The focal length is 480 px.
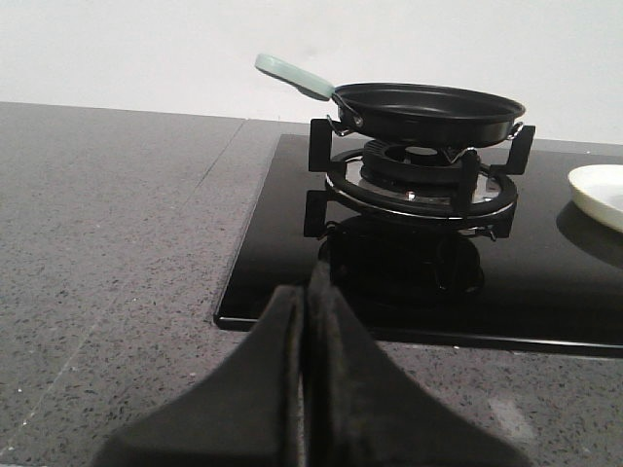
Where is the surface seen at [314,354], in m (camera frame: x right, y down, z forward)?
(0.001, 0.031, 0.103)

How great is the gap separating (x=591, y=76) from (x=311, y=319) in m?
0.734

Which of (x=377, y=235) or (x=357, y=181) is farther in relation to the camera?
(x=357, y=181)

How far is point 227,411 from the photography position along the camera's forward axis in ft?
0.207

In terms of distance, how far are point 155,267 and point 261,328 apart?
0.749 feet

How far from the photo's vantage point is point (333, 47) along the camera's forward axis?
683 millimetres

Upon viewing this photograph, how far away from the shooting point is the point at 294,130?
0.678 m

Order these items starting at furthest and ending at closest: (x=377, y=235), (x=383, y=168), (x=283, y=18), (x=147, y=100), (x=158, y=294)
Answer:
(x=147, y=100) → (x=283, y=18) → (x=383, y=168) → (x=377, y=235) → (x=158, y=294)

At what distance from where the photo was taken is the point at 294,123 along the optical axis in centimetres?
72.5

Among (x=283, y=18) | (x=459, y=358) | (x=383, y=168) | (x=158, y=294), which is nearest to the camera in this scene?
(x=459, y=358)

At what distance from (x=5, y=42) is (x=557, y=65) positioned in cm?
78.9

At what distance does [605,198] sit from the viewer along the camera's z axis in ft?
1.504

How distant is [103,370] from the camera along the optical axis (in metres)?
0.217

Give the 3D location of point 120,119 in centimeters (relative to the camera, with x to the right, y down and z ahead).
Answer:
(-26.8, -13.0, 67.1)

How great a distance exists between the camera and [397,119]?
0.365 meters

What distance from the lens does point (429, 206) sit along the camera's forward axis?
1.285 ft

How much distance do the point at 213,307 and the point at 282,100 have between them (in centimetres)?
50.2

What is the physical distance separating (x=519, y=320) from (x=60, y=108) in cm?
68.5

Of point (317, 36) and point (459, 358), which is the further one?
point (317, 36)

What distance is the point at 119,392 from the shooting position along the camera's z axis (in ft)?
0.675

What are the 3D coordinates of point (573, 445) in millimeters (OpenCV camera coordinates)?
(107, 95, 197)

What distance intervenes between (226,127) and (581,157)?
47.3 cm
